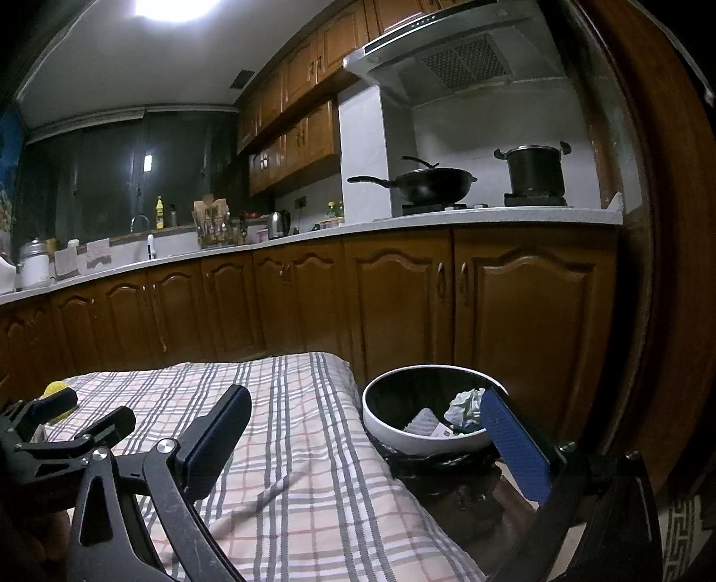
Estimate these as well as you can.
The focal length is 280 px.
Q1. What's the distance from my viewpoint to the point at 279,401? Answer in centimeters. Tell me briefly.
A1. 37.0 cm from the camera.

Q2. Which is at less depth: the point at 394,523 or the point at 167,396? Tell me briefly.
A2. Closer: the point at 394,523

Q3. Which one is deeper in the image, the point at 181,326 or the point at 223,113? Tell me briefly.
A3. the point at 223,113

Q4. Estimate the distance between the camera and the point at 557,117. Answer in centimeters. Tell me briefly.
A4. 74.1 cm, roughly.

Q5. Distance of the point at 223,113 relative to the point at 389,296? Answer in centimeters. Tell me briefly.
A5. Estimated: 242.5 cm.

